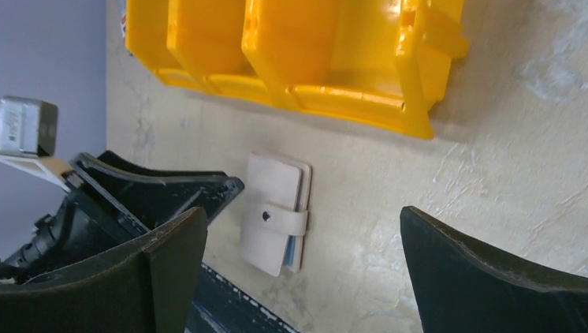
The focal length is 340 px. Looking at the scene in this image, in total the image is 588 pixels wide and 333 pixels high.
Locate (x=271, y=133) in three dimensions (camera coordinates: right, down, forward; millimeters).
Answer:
(-22, -33, 346)

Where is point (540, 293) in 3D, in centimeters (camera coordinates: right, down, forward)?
(4.4, 2.2, 5.8)

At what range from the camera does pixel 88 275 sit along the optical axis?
7.4cm

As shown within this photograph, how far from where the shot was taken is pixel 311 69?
26.9 centimetres

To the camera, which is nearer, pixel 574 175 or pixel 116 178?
pixel 574 175

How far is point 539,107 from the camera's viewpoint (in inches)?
7.20

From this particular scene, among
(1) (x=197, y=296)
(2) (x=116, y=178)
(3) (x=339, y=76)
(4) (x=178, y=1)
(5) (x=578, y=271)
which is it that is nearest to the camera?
(5) (x=578, y=271)

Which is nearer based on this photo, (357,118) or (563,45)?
(563,45)

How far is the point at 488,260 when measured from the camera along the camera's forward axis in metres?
0.084

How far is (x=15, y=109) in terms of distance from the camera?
0.804 feet

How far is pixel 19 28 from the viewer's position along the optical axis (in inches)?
25.21

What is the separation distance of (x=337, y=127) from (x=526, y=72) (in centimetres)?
13.7

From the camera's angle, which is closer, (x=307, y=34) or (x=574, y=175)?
(x=574, y=175)

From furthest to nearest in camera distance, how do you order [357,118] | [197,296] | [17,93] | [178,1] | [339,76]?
1. [17,93]
2. [197,296]
3. [178,1]
4. [339,76]
5. [357,118]

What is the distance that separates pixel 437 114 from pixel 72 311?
0.219 metres

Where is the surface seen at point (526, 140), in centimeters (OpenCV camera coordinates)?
(13.2, -1.5, 18.8)

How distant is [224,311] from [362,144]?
286 millimetres

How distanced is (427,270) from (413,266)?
16 millimetres

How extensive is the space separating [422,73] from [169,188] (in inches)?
7.79

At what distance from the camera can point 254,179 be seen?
13.68 inches

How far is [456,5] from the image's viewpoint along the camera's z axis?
0.633 ft

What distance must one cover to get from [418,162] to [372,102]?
0.059 meters

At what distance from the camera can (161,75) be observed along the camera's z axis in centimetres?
42.3
